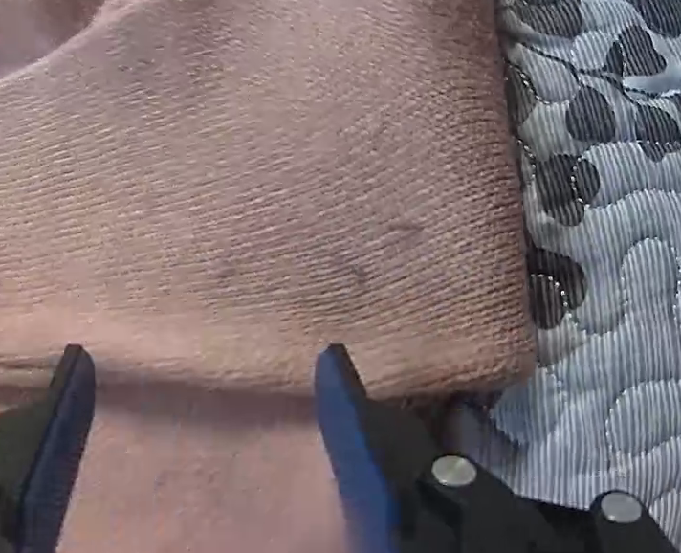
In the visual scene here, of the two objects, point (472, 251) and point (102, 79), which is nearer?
point (472, 251)

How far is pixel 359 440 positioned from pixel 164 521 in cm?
9.1

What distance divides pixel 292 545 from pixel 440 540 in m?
0.081

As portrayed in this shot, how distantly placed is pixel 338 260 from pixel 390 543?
3.63 inches

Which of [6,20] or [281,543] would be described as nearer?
[281,543]

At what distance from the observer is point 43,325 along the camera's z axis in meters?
0.181

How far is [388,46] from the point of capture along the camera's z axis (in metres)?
0.149

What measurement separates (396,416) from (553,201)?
0.087 metres

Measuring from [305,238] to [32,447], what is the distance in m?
0.098

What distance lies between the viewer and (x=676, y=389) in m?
0.138

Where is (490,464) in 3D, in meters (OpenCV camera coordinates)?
(0.041, 0.049, 0.146)

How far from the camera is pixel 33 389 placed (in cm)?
17.6

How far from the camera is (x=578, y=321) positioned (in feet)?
0.489

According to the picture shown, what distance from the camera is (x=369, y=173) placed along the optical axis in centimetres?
15.2

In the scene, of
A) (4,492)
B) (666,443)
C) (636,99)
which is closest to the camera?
(4,492)

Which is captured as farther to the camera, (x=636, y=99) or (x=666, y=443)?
(x=636, y=99)

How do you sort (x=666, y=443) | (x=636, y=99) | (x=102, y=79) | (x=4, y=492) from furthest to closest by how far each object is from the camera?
(x=102, y=79), (x=636, y=99), (x=666, y=443), (x=4, y=492)

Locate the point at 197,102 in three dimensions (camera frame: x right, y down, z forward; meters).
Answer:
(-0.045, -0.056, 0.179)

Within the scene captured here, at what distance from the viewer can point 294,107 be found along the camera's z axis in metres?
0.167

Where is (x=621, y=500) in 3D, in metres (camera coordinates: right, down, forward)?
(0.045, 0.035, 0.080)

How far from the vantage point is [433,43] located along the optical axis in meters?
0.147

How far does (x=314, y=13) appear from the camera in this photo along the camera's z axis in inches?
6.39

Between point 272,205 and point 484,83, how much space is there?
0.070 meters
